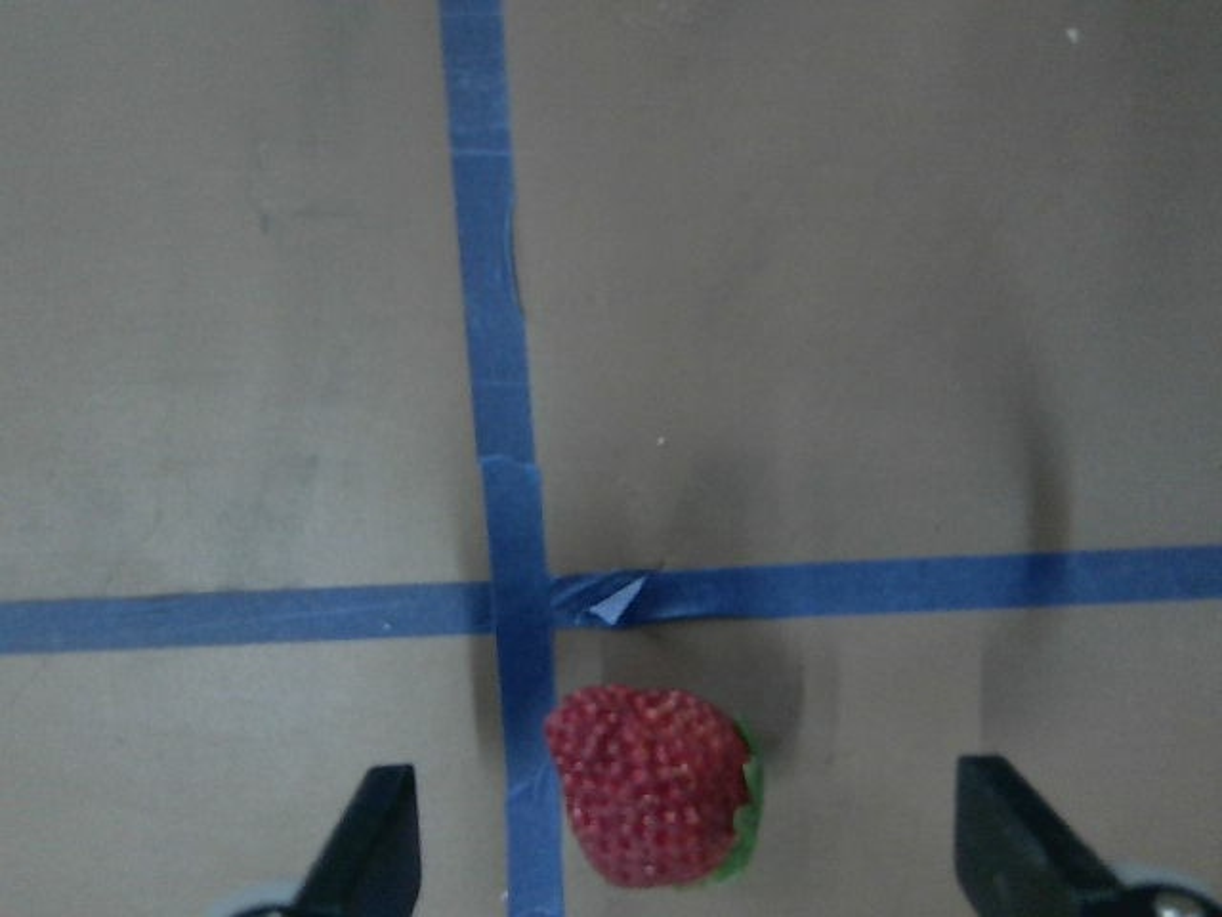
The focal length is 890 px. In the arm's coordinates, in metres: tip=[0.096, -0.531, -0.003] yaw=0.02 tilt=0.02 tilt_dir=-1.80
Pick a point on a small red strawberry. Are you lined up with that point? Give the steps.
Small red strawberry: at (659, 772)
Going straight down, the gripper lands at: (681, 780)
Offset right in the image ≈ -0.005 m
Offset up in the image ≈ 0.012 m
Image right, in the arm's axes = (cos(yaw), sin(yaw)) = (cos(0.02), sin(0.02)) = (1.000, 0.020)
Image up, in the arm's axes = (-sin(yaw), cos(yaw)) = (-0.020, 1.000)
Move = offset right × image right + offset up × image up = -0.005 × (1.000, 0.020) + 0.012 × (-0.020, 1.000) = (-0.005, 0.012) m
Goal = tip + move = (0.096, -0.531) + (-0.005, 0.012) = (0.091, -0.519) m
Distance to move = √((-0.005)² + 0.012²) = 0.013 m
Lined up (within 0.02 m)? 0.013 < 0.02, so yes
